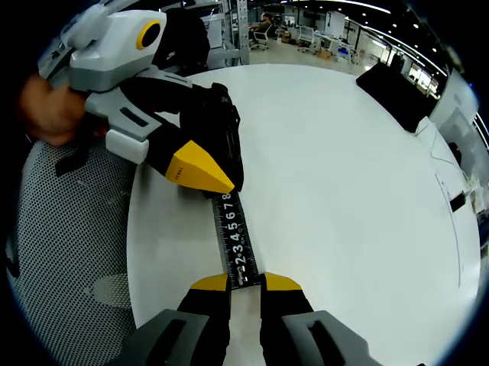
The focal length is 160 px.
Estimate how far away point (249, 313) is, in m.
0.111
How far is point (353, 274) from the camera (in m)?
0.119
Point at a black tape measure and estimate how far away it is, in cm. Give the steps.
Position in the image: (231, 229)
Opposite edges: (220, 244), (248, 237)
Size in pixels = sqrt((248 - 220)^2 + (244 - 237)^2) = 29 px
Actual size: about 2.2 cm
Depth = focal length * actual size / size in pixels = 160 * 2.2 / 29 = 12.1 cm
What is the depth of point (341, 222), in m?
0.145
